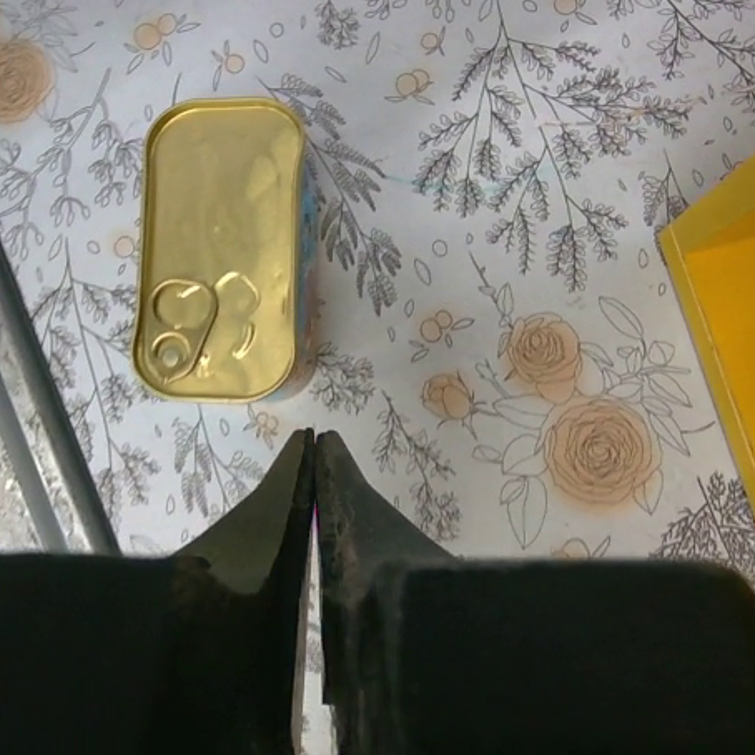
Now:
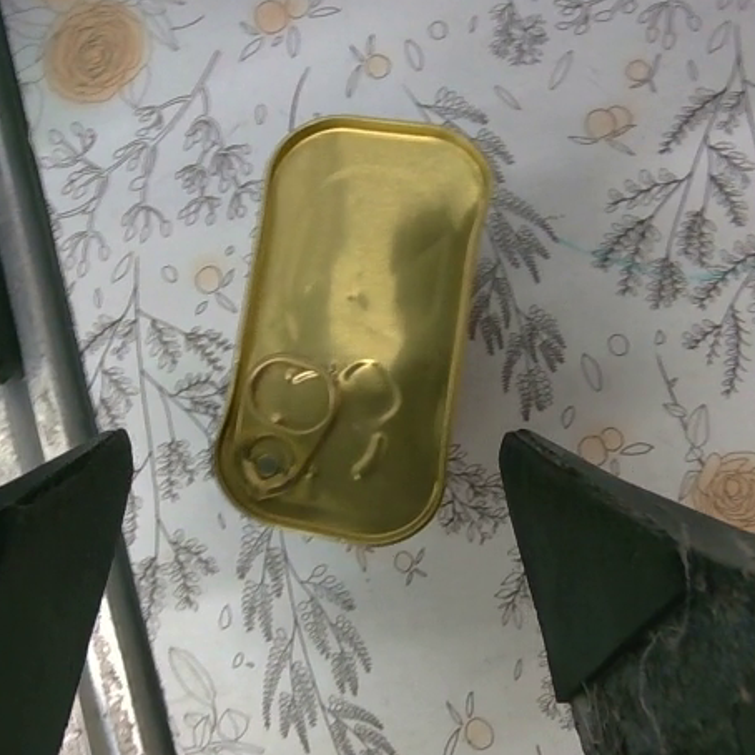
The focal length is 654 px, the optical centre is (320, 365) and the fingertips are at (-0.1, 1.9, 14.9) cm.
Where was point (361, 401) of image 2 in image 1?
[232, 302]
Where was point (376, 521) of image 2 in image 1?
[254, 384]
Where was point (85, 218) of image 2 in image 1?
[20, 214]
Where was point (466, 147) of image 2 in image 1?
[284, 109]
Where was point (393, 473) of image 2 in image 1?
[261, 349]
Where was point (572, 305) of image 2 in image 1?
[402, 223]
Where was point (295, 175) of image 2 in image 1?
[166, 150]
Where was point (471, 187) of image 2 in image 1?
[292, 137]
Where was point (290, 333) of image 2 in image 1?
[176, 263]
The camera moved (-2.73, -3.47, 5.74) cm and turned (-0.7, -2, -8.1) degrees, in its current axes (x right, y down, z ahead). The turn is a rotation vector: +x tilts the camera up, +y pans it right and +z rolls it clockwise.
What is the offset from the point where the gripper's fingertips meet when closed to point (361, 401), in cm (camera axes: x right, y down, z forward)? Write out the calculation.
Match in image 1: (232, 302)
Lens distortion: small
Without the rotation = (232, 302) rotated by (0.7, 2, 8.1) degrees = (265, 284)
Disparity in y = 284 − 401 = -117 px
Pixels from centre = 284 − 365 = -81 px
Depth = (focal length × move down − pixels from centre × move ahead) ÷ disparity = (654 × (-3.47) − (-81) × 5.74) ÷ (-117) = (-2269.38 − (-464.94)) ÷ (-117) = -1804.44 ÷ (-117) = 15.4 cm
Right of the camera = (x − centre x) × depth ÷ focal length = (361 − 320) × 15.4 ÷ 654 = 1.0 cm
Down from the camera = (y − centre y) × depth ÷ focal length = (401 − 365) × 15.4 ÷ 654 = 0.8 cm
From the fingertips = (right, down, depth) − fingertips = (1.0, 0.8, 15.4) − (-0.1, 1.9, 14.9) = (1.1, -1.1, 0.5) cm
Between the fingers? maybe
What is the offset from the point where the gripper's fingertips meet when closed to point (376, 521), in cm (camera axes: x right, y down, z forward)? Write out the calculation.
Match in image 1: (254, 384)
Lens distortion: small
Without the rotation = (254, 384) rotated by (0.7, 2, 8.1) degrees = (275, 368)
Disparity in y = 368 − 521 = -153 px
Pixels from centre = 368 − 365 = 3 px
Depth = (focal length × move down − pixels from centre × move ahead) ÷ disparity = (654 × (-3.47) − 3 × 5.74) ÷ (-153) = (-2269.38 − 17.22) ÷ (-153) = -2286.6 ÷ (-153) = 14.9 cm
Right of the camera = (x − centre x) × depth ÷ focal length = (376 − 320) × 14.9 ÷ 654 = 1.3 cm
Down from the camera = (y − centre y) × depth ÷ focal length = (521 − 365) × 14.9 ÷ 654 = 3.6 cm
From the fingertips = (right, down, depth) − fingertips = (1.3, 3.6, 14.9) − (-0.1, 1.9, 14.9) = (1.4, 1.7, 0.0) cm
Between the fingers? maybe
